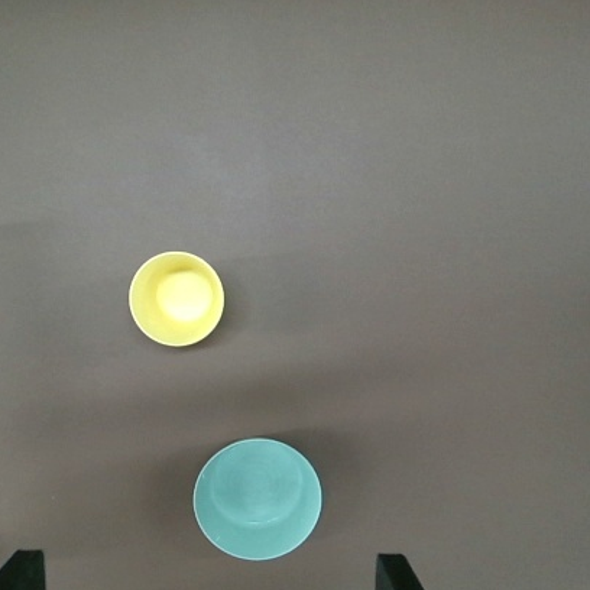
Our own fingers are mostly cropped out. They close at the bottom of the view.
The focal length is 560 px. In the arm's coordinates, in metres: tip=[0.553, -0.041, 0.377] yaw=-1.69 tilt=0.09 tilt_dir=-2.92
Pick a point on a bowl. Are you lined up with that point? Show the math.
Bowl: pixel (258, 498)
Where the gripper would land: (226, 347)
Gap right in the picture ≈ 0.028 m
Gap up in the picture ≈ -0.154 m
Picture right, in the arm's axes = (cos(yaw), sin(yaw)) = (cos(-1.69), sin(-1.69)) = (-0.119, -0.993)
Picture up, in the arm's axes = (-sin(yaw), cos(yaw)) = (0.993, -0.119)
Move = gap right × picture right + gap up × picture up = 0.028 × (-0.119, -0.993) + (-0.154) × (0.993, -0.119) = (-0.156, -0.009) m
Target = tip + move = (0.553, -0.041) + (-0.156, -0.009) = (0.397, -0.050) m
Length of the move = √((-0.156)² + (-0.009)²) = 0.156 m
Lined up (within 0.02 m)? 0.156 ≥ 0.02, so no
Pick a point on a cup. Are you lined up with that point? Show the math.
Cup: pixel (175, 300)
Where the gripper would land: (226, 347)
Gap right in the picture ≈ -0.047 m
Gap up in the picture ≈ 0.048 m
Picture right, in the arm's axes = (cos(yaw), sin(yaw)) = (cos(-1.69), sin(-1.69)) = (-0.119, -0.993)
Picture up, in the arm's axes = (-sin(yaw), cos(yaw)) = (0.993, -0.119)
Move = gap right × picture right + gap up × picture up = -0.047 × (-0.119, -0.993) + 0.048 × (0.993, -0.119) = (0.053, 0.041) m
Target = tip + move = (0.553, -0.041) + (0.053, 0.041) = (0.606, 0.000) m
Length of the move = √(0.053² + 0.041²) = 0.067 m
Lined up (within 0.02 m)? 0.067 ≥ 0.02, so no
